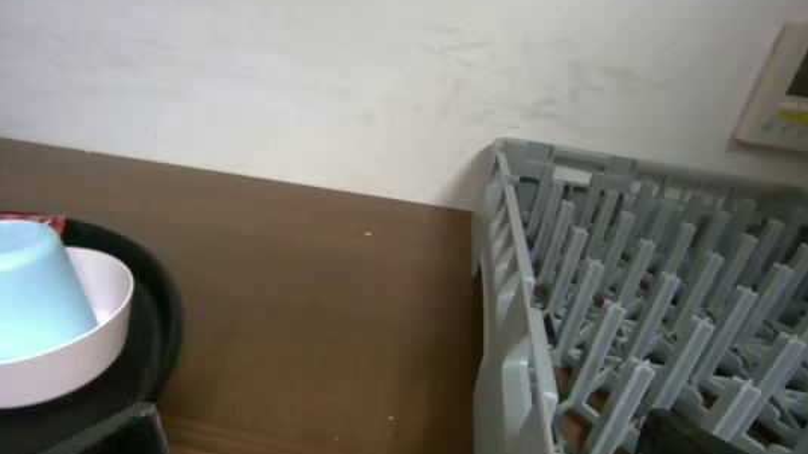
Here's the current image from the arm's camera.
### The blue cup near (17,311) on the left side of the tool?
Yes.

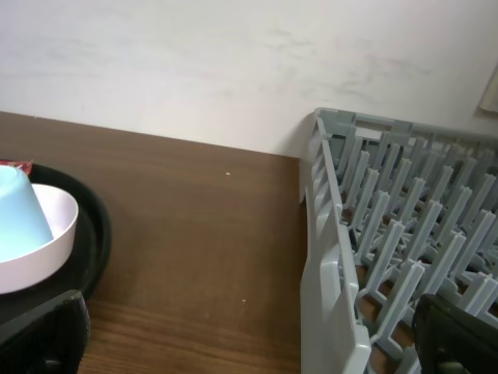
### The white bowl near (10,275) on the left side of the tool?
Yes.

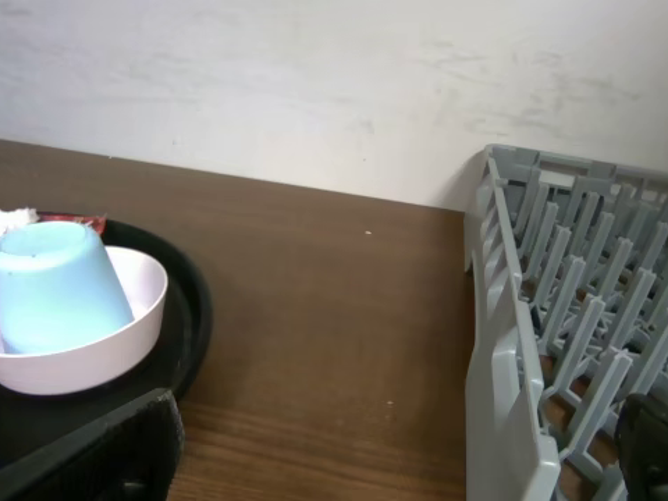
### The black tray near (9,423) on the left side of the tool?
Yes.

